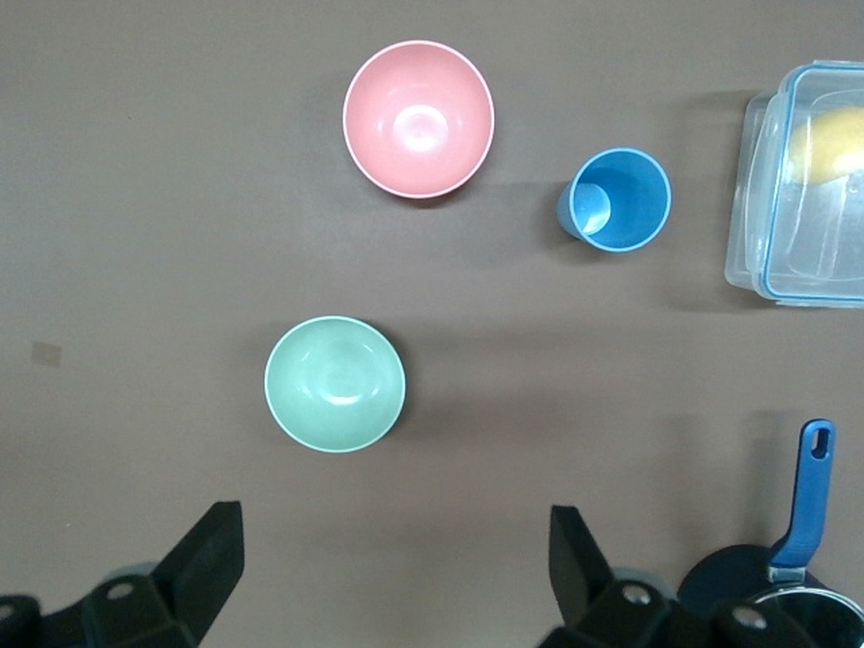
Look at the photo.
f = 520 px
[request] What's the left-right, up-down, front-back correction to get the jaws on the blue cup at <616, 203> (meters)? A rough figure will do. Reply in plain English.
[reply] The move is 0.19 m to the right, 0.14 m up and 0.37 m forward.
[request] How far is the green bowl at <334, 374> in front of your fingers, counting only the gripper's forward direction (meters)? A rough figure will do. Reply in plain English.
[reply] Looks like 0.38 m.
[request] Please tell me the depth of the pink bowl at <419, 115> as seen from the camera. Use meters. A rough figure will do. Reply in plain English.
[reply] The camera is 0.50 m from the pink bowl at <419, 115>.
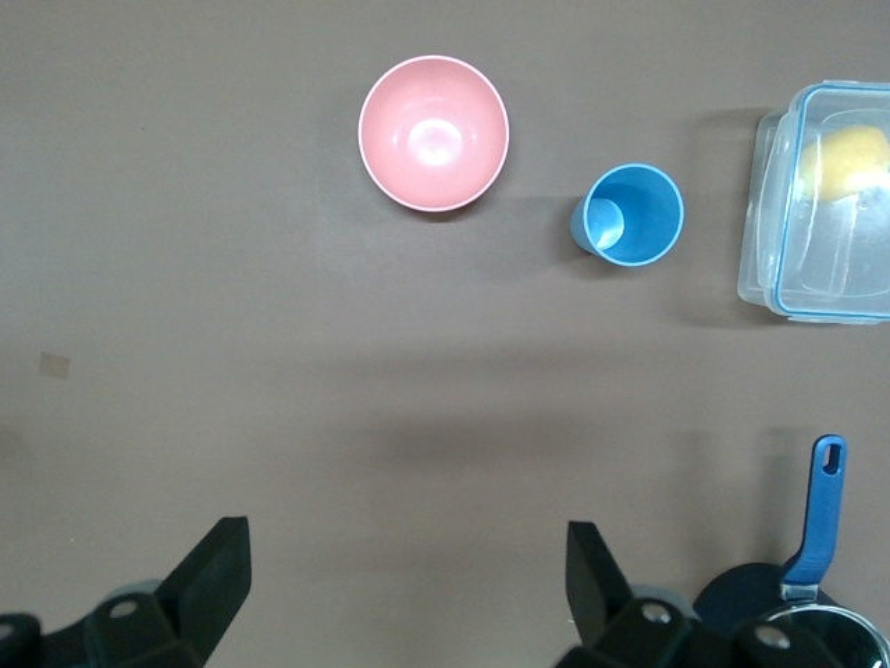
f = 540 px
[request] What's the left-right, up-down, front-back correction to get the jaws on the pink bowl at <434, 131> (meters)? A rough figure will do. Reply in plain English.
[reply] The move is 0.00 m to the right, 0.21 m up and 0.38 m forward.
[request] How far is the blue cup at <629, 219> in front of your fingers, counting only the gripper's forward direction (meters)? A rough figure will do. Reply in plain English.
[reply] Looks like 0.38 m.
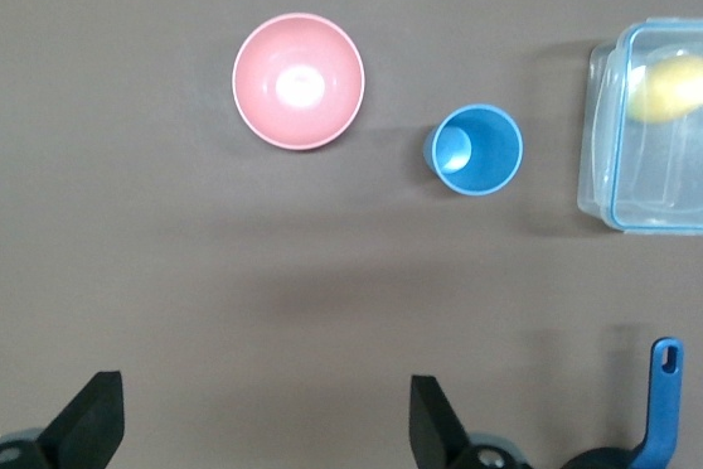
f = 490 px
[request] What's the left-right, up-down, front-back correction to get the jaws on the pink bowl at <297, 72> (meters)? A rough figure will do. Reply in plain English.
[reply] The move is 0.01 m to the right, 0.16 m up and 0.39 m forward.
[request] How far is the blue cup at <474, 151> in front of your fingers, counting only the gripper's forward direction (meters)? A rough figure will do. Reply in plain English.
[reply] Looks like 0.39 m.
